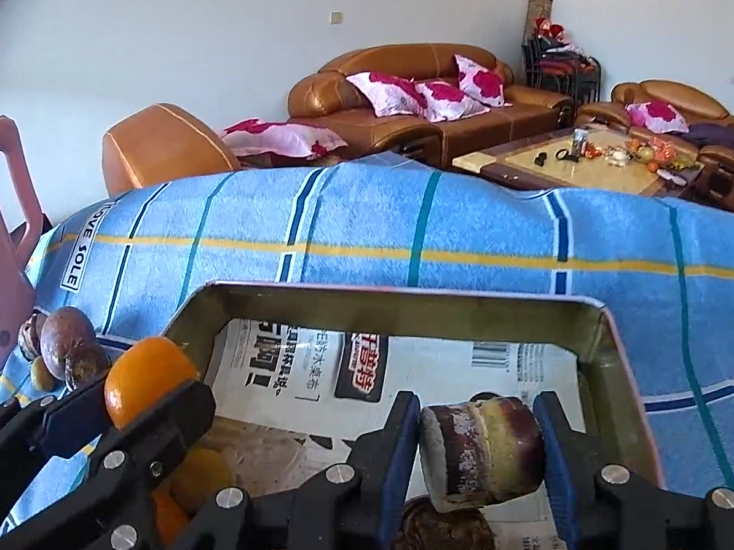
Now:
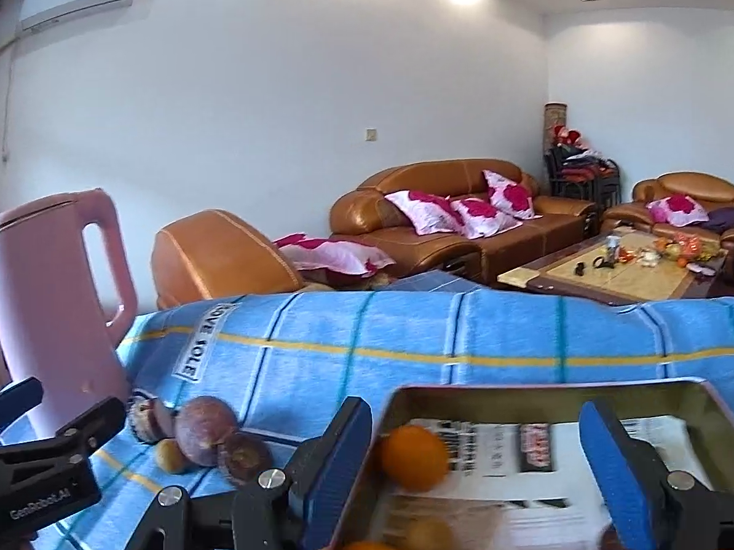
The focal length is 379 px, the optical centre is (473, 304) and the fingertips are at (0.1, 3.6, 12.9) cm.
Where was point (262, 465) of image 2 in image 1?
[96, 377]
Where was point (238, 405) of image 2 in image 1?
[102, 311]
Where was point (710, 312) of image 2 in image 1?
[644, 212]
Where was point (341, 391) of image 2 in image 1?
[182, 288]
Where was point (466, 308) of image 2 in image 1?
[318, 186]
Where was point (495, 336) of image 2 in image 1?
[340, 219]
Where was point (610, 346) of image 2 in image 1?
[488, 238]
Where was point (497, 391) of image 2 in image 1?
[307, 291]
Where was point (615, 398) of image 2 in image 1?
[476, 312]
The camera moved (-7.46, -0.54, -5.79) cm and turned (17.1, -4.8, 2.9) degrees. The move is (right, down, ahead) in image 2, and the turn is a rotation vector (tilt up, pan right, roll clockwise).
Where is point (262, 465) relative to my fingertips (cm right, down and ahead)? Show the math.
In image 1: (96, 377)
Lens distortion: too large to triangulate
Depth by eye: about 18.7 cm
Right of the camera: about -12.7 cm
Down from the camera: about 9.7 cm
From the fingertips = (right, down, depth) - fingertips = (-12.7, 9.7, 18.7) - (0.1, 3.6, 12.9) = (-12.8, 6.1, 5.8) cm
If I closed now, would that point be between the fingertips? no
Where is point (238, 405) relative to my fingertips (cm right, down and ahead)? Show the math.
In image 1: (102, 311)
Lens distortion: too large to triangulate
Depth by eye: about 24.8 cm
Right of the camera: about -18.4 cm
Down from the camera: about 7.9 cm
From the fingertips = (right, down, depth) - fingertips = (-18.4, 7.9, 24.8) - (0.1, 3.6, 12.9) = (-18.5, 4.3, 11.9) cm
If I closed now, would that point be between the fingertips? no
